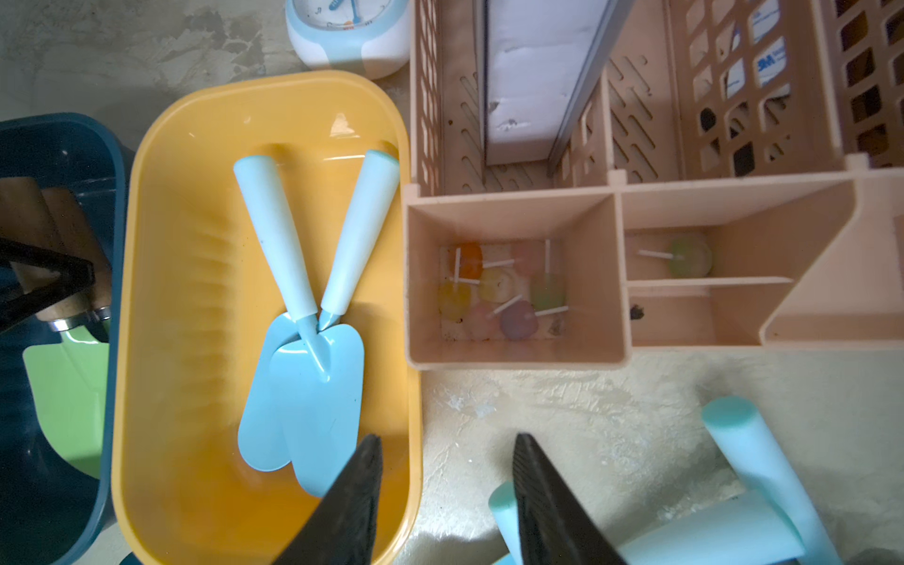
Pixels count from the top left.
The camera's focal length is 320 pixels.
> Should the end effector go left or right so it's aligned with the blue shovel seen at <302, 408>?
left
> Up-down offset from the TCP line to the yellow box seen at <199, 509>, per the wrist camera? I need it in inches. A rough figure will do.
down: 4 inches
> Robot self-check: advance 4 inches in gripper direction; still short of the yellow box seen at <199, 509>? Yes or no?
no
> distance from camera to the pale blue handle seen at <255, 169>? I need it in inches. A rough figure will do.
8 inches
> Tell me the horizontal and vertical moves to align the end effector with the pale blue handle seen at <255, 169>. I need it in inches. A rough figure will do.
left: 5 inches, up: 2 inches
> Would a 8 inches advance of the TCP along its approach vector fall short of the blue shovel seen at <302, 408>? Yes or no?
no
